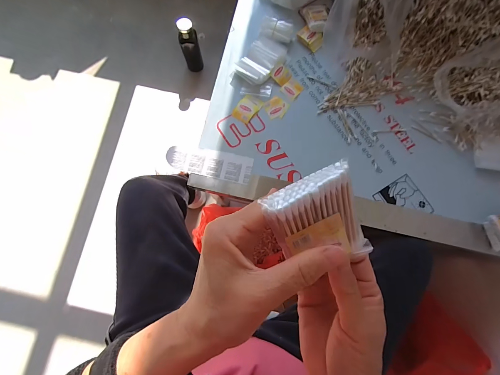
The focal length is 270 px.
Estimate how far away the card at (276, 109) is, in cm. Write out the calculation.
Edges: (284, 100), (269, 118)
Actual size ≈ 5.1 cm
Apparent size = √((284 − 269)² + (118 − 100)²) = 23 px
Depth = focal length × actual size / apparent size = 270 × 5.1 / 23 = 59.9 cm
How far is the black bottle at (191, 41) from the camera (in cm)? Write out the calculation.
Edges: (183, 17), (195, 72)
Actual size ≈ 21.6 cm
Apparent size = √((195 − 183)² + (72 − 17)²) = 56 px
Depth = focal length × actual size / apparent size = 270 × 21.6 / 56 = 104.1 cm
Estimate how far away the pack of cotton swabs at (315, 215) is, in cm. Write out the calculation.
Edges: (318, 170), (360, 259)
Actual size ≈ 6.6 cm
Apparent size = √((360 − 318)² + (259 − 170)²) = 98 px
Depth = focal length × actual size / apparent size = 270 × 6.6 / 98 = 18.2 cm
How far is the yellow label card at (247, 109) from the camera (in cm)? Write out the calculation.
Edges: (255, 97), (238, 120)
Actual size ≈ 6.2 cm
Apparent size = √((255 − 238)² + (120 − 97)²) = 29 px
Depth = focal length × actual size / apparent size = 270 × 6.2 / 29 = 57.7 cm
